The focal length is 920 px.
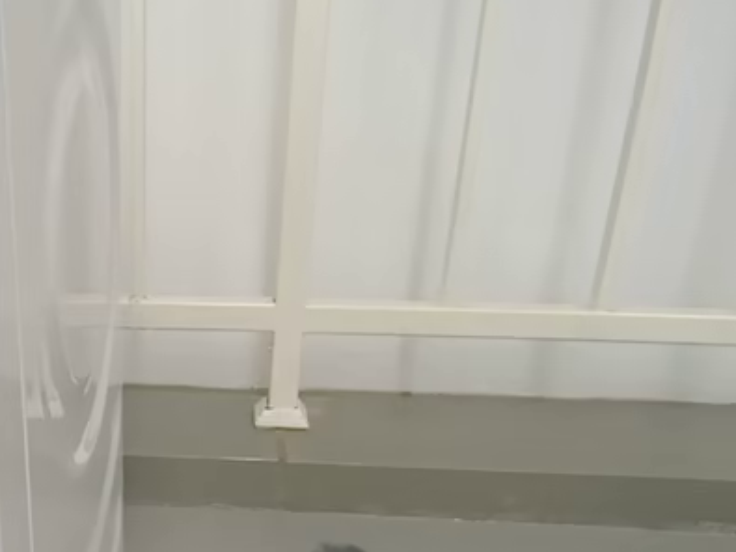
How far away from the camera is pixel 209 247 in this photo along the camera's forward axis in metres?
1.286

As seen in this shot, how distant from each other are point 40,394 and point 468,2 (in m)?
1.004

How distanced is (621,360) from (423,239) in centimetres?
34.6

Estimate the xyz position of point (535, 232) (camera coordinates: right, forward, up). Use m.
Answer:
(0.205, 1.354, 0.050)

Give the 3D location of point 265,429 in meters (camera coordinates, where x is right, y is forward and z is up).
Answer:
(-0.133, 1.253, -0.200)

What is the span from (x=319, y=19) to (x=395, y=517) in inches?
23.61

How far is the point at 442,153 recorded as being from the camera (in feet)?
4.329

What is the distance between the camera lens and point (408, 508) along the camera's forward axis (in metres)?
1.192

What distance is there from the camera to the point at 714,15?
1.325 m

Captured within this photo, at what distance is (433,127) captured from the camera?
51.68 inches

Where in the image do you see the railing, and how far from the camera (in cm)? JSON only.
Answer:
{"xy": [584, 329], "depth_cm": 131.3}

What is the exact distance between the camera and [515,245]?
4.448ft

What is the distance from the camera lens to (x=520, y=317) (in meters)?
1.297

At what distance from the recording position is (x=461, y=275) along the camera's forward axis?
1355 mm

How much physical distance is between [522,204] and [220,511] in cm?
56.0
